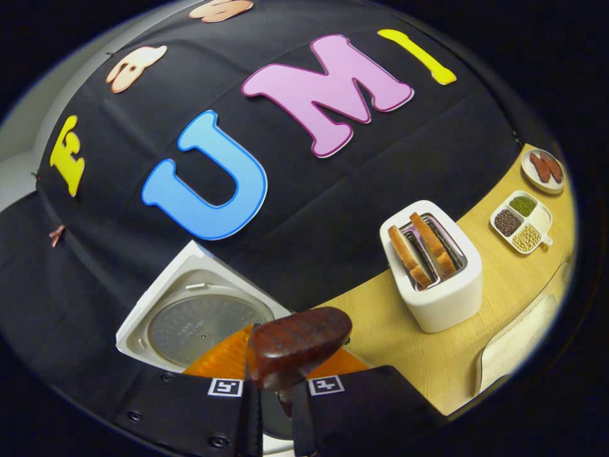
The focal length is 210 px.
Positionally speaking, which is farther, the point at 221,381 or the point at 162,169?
the point at 162,169

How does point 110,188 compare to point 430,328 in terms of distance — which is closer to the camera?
point 430,328

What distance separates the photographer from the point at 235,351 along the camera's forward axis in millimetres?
92

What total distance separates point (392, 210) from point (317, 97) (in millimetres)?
353

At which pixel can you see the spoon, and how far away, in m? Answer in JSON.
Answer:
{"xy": [296, 346], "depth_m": 0.063}

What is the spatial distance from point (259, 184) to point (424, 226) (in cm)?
34.3

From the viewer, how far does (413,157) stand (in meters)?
0.429

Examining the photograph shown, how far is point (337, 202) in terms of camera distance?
0.469 meters

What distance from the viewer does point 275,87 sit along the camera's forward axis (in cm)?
34.2

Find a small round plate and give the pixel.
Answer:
[543, 170]

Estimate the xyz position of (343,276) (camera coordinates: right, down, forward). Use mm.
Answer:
(113, 151, 553)

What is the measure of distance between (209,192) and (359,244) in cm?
40.2

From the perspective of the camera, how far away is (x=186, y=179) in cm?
41.0

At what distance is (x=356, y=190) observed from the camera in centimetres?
45.9

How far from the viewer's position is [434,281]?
9.06 inches

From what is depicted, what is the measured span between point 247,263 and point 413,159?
0.529 m

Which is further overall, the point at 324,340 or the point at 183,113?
the point at 183,113

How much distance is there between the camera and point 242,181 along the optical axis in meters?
0.427

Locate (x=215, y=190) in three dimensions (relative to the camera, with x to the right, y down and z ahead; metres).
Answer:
(-0.204, -0.103, 0.430)
